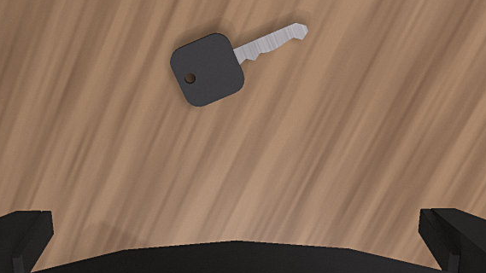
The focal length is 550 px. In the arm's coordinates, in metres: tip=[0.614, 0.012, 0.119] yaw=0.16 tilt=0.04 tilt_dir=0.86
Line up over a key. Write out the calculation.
Key: at (222, 62)
Spot straight below the gripper: (228, 115)
Gap right in the picture ≈ -0.002 m
Gap up in the picture ≈ 0.021 m
Picture right, in the arm's axes = (cos(yaw), sin(yaw)) = (cos(0.16), sin(0.16)) = (0.987, 0.159)
Picture up, in the arm's axes = (-sin(yaw), cos(yaw)) = (-0.159, 0.987)
Move = gap right × picture right + gap up × picture up = -0.002 × (0.987, 0.159) + 0.021 × (-0.159, 0.987) = (-0.005, 0.020) m
Target = tip + move = (0.614, 0.012) + (-0.005, 0.020) = (0.609, 0.032) m
Distance to move = √((-0.005)² + 0.020²) = 0.021 m
Already lined up (within 0.02 m)? 0.021 ≥ 0.02, so no
